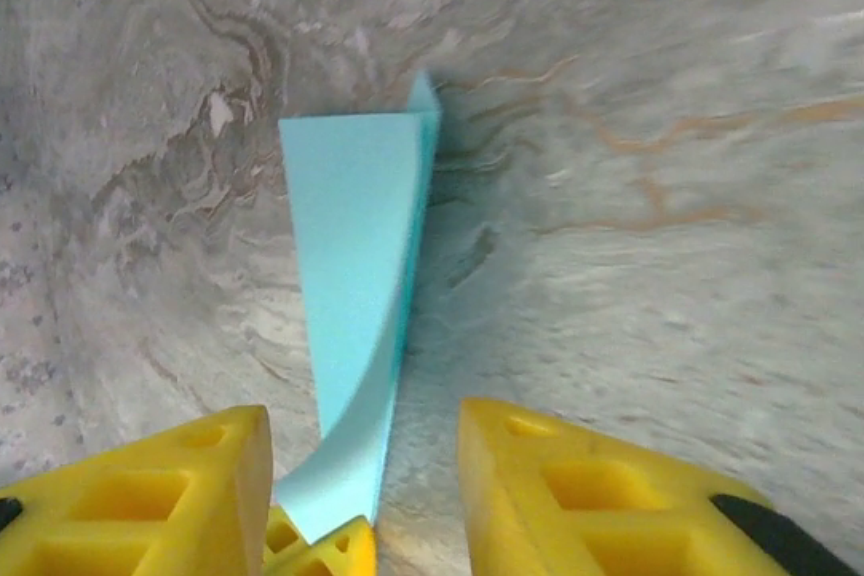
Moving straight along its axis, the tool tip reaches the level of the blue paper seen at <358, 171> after 10.9 centimetres.
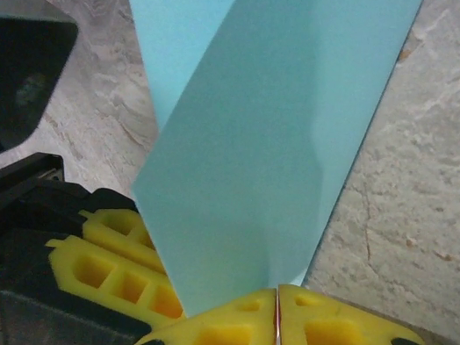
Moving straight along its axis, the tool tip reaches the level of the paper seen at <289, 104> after 0.9 centimetres.
